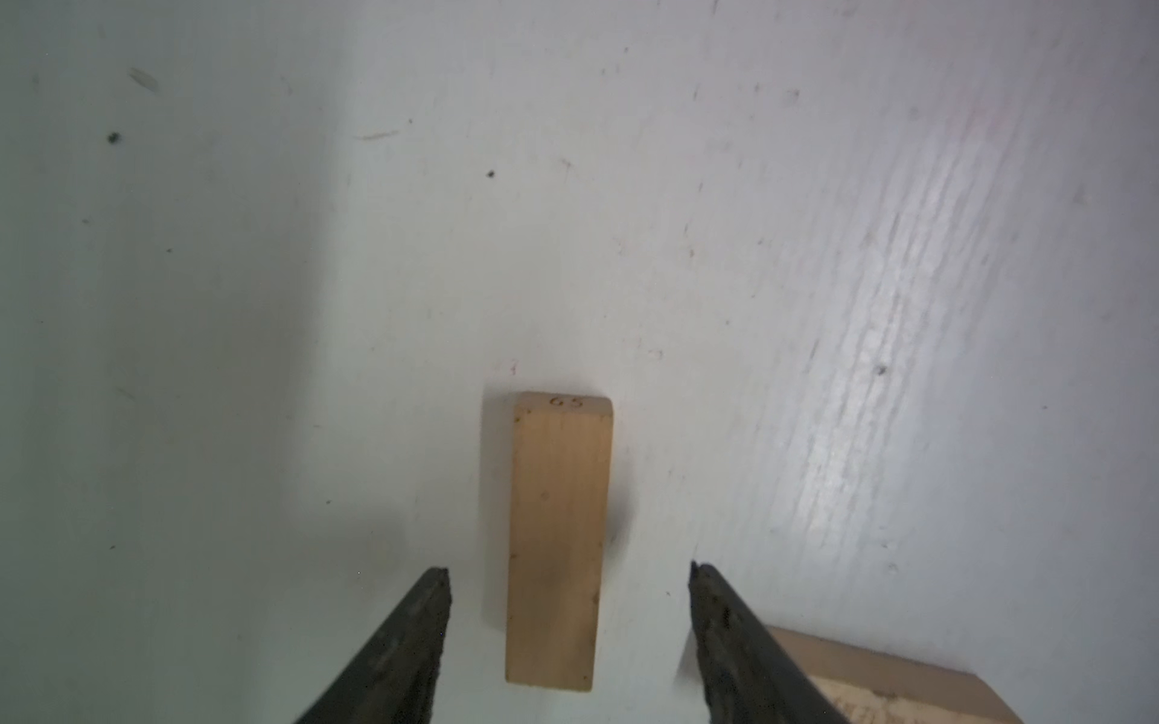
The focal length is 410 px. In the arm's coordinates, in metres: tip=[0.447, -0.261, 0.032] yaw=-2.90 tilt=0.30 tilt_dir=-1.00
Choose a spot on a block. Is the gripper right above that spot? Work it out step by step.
Block: at (561, 466)
Going straight down, the gripper lands at: (579, 559)
Offset right in the image ≈ -0.004 m
Offset up in the image ≈ 0.025 m
Image right, in the arm's axes = (cos(yaw), sin(yaw)) = (cos(-2.90), sin(-2.90)) = (-0.971, -0.239)
Image up, in the arm's axes = (-sin(yaw), cos(yaw)) = (0.239, -0.971)
Move = offset right · image right + offset up · image up = -0.004 · (-0.971, -0.239) + 0.025 · (0.239, -0.971) = (0.010, -0.023) m
Target = tip + move = (0.447, -0.261) + (0.010, -0.023) = (0.457, -0.284) m
Length of the move = √(0.010² + (-0.023)²) = 0.025 m
Lined up (within 0.02 m)? 0.025 ≥ 0.02, so no
